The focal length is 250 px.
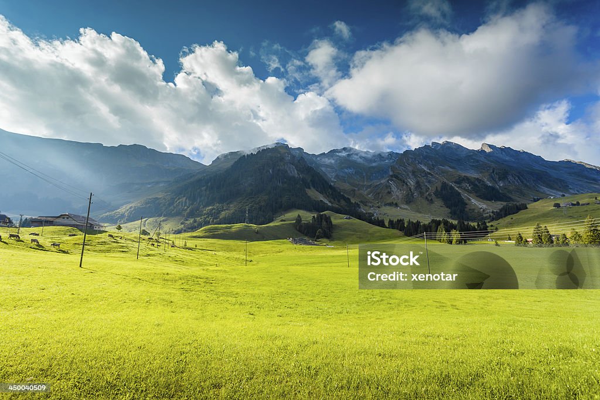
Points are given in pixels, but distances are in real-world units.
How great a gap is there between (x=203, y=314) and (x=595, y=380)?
2405 cm

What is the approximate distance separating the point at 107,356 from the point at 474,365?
52.2ft

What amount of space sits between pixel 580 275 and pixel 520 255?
17275 mm

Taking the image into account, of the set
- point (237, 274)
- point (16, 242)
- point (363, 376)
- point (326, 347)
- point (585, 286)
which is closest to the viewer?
point (363, 376)

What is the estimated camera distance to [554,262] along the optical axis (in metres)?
52.3

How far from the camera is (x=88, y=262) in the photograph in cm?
5206

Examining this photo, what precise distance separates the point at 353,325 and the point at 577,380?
1201 cm

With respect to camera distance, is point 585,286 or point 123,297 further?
point 585,286

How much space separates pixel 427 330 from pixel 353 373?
8.40 m

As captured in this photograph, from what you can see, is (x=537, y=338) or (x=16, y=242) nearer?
(x=537, y=338)

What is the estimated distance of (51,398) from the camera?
8773 millimetres

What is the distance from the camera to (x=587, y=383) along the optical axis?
9188 mm

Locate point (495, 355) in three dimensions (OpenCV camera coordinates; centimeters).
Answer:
(877, 697, 1141)

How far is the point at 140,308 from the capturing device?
74.2 ft

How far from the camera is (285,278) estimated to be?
179 ft

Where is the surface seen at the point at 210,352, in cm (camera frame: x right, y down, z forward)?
(-423, 725, 1204)

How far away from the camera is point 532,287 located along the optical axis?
4000cm

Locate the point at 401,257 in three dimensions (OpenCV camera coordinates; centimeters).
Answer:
(2504, 1437, 6294)

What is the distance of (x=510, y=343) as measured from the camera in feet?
41.1

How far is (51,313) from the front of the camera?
18.1 meters

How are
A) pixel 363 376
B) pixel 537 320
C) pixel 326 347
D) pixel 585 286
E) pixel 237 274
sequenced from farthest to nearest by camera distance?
pixel 237 274, pixel 585 286, pixel 537 320, pixel 326 347, pixel 363 376

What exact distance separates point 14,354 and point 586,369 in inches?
919

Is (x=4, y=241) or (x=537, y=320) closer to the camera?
(x=537, y=320)
